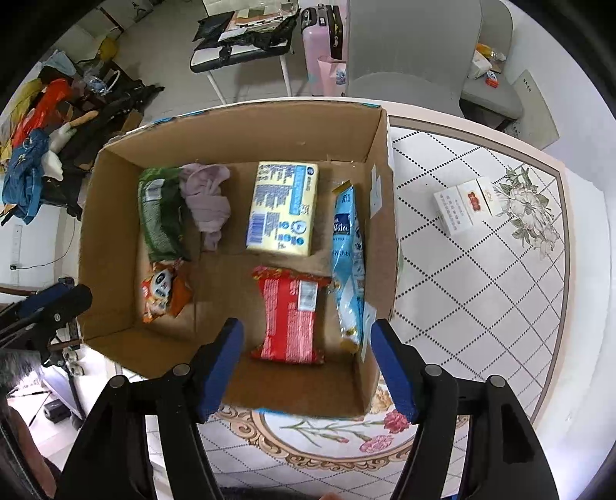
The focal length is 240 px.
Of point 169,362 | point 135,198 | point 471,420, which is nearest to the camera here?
point 471,420

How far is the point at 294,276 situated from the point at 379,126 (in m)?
0.17

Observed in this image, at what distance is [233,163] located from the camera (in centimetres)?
27.7

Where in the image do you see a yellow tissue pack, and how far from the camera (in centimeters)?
[283,207], 21.9 centimeters

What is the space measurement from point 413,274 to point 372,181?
11.8 centimetres

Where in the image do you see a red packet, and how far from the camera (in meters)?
(292, 315), 0.230 meters

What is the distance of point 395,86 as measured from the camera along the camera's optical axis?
21.40 inches

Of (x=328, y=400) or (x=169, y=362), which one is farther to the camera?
(x=169, y=362)

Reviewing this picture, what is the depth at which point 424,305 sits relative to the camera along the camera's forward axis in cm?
25.4

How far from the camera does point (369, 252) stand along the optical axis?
22.7 cm

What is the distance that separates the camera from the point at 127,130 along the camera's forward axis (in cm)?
106.7

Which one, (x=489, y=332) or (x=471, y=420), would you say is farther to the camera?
(x=489, y=332)

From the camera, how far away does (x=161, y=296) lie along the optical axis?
0.758ft

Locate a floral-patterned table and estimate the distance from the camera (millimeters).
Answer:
(481, 269), 247 millimeters

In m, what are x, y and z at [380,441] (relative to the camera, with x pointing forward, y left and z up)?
(0.250, -0.105, -0.254)

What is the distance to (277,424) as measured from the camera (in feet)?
0.87

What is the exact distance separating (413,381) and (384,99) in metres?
0.73

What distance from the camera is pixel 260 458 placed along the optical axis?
266 millimetres

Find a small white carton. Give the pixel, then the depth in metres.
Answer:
[466, 205], 0.245 metres

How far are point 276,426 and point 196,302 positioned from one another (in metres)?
0.20

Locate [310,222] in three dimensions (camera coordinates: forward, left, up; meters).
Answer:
(0.221, -0.004, 0.036)
